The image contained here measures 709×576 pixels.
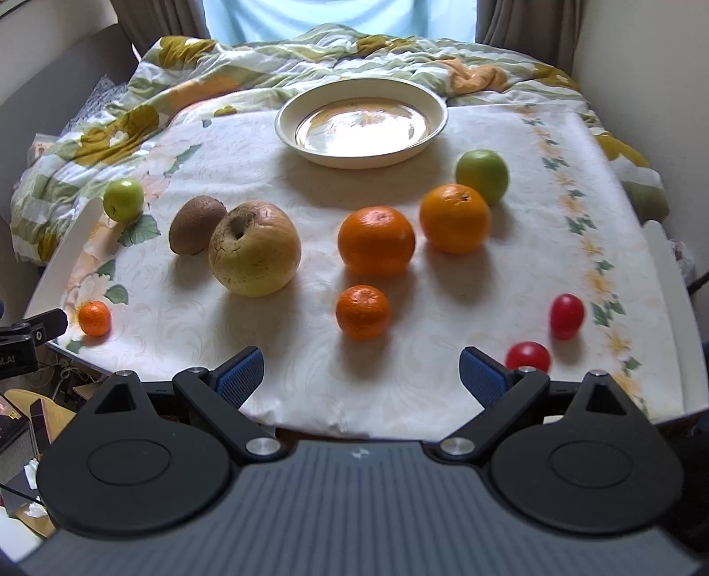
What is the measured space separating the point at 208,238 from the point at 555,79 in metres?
1.158

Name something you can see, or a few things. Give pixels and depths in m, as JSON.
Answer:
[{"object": "empty cream dish", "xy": [361, 122], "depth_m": 0.377}, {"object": "floral tablecloth", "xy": [508, 274], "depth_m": 0.250}, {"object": "small mandarin", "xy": [363, 312], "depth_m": 0.211}]

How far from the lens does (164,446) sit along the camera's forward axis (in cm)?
5.0

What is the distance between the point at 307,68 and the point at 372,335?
92.1cm

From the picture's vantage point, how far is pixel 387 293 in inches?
9.77

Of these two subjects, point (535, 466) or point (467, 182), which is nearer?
point (535, 466)

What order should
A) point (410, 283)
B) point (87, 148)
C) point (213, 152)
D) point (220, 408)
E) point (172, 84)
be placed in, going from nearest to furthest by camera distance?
1. point (220, 408)
2. point (410, 283)
3. point (213, 152)
4. point (87, 148)
5. point (172, 84)

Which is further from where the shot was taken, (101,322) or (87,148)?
(87,148)

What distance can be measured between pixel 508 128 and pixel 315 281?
0.320 metres

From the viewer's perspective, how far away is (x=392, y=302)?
0.244 meters

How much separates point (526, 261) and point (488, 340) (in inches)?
3.29

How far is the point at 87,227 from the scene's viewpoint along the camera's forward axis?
0.308 meters

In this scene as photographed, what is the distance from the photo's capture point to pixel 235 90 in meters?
0.850

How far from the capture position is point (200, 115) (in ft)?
2.443

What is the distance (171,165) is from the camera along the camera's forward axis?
1.248 ft

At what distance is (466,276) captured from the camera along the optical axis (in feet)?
0.828

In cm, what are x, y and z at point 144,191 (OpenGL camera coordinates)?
(-27.8, 10.6, -35.6)

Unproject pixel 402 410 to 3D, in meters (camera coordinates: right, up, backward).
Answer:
(0.028, -0.088, -0.198)
